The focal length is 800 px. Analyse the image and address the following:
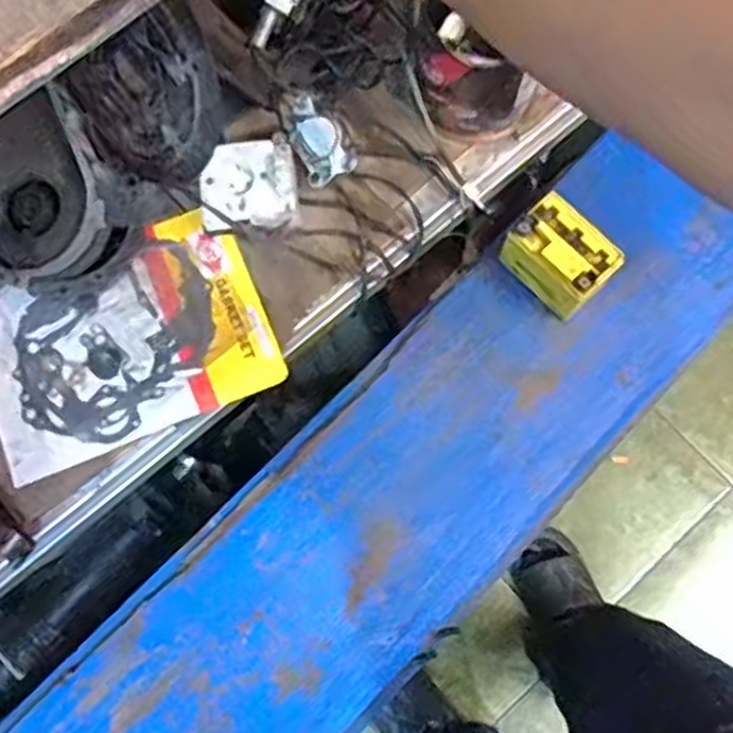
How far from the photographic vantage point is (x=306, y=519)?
861mm

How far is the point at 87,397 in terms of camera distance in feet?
2.85

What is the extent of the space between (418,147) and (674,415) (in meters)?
0.72

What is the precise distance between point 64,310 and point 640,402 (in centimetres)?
65.0

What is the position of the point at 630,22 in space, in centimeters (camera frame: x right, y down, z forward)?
(8.2, -10.7, 25.7)

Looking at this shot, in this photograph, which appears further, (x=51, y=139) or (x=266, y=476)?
(x=266, y=476)

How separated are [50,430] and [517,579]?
0.75 meters

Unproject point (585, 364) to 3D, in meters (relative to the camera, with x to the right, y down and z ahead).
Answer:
(0.243, -0.002, 0.902)

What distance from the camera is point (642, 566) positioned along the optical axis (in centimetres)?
132.2

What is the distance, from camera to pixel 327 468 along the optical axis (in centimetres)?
88.4

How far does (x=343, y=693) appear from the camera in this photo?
82.7 centimetres

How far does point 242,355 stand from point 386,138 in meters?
0.31

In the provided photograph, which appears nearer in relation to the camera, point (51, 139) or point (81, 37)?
point (81, 37)

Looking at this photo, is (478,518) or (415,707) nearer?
(478,518)

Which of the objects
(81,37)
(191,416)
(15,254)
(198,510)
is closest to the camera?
(81,37)

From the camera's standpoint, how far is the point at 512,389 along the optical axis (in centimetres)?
91.2

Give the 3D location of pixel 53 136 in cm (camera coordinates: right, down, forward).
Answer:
(-30.6, -22.4, 79.0)

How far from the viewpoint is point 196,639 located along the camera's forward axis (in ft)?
2.71

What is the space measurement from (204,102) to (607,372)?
52.0cm

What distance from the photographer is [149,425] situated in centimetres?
86.5

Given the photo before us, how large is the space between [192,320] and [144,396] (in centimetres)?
9.9

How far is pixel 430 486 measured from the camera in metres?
0.89

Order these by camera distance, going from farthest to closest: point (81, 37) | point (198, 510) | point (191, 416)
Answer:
point (198, 510)
point (191, 416)
point (81, 37)
